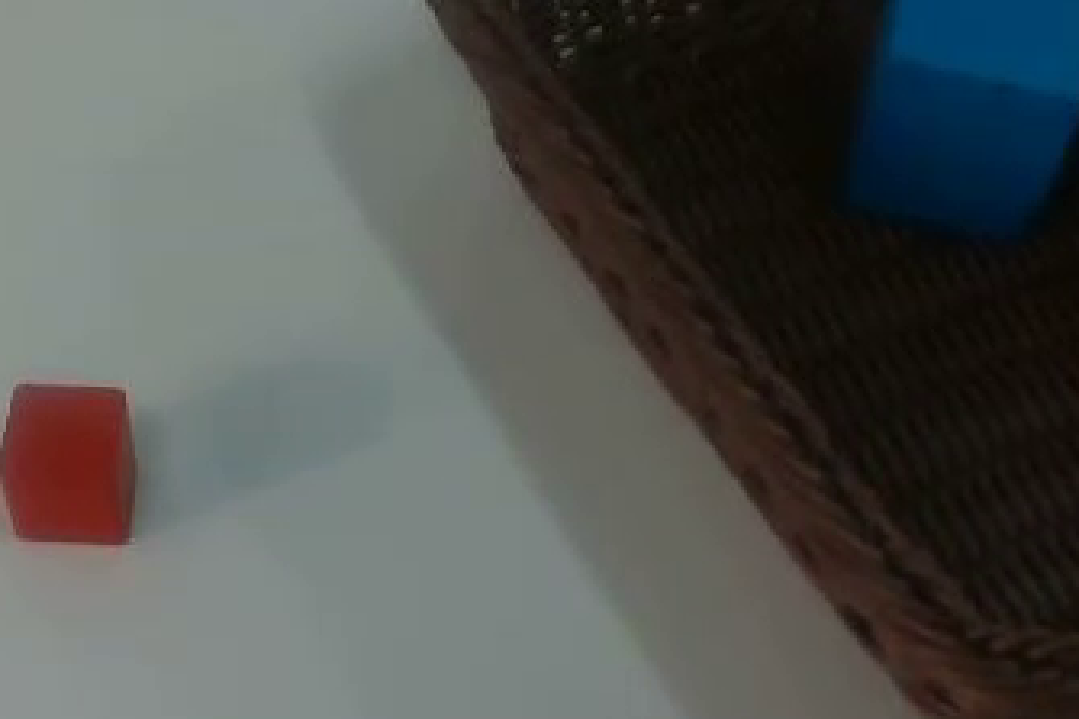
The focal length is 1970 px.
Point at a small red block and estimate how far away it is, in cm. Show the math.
Position in the image: (69, 462)
Edges: (66, 385), (66, 543)
Apparent span = 543 - 385 = 158 px
Real span ≈ 4.0 cm
Depth = focal length × real span / apparent span = 1970 × 4.0 / 158 = 49.9 cm
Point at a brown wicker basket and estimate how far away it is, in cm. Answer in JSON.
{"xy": [681, 324], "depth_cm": 45.4}
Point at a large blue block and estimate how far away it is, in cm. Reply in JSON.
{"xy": [971, 91], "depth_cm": 50.5}
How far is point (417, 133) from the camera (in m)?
0.60
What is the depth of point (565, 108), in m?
0.49
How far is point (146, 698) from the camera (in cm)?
46.8
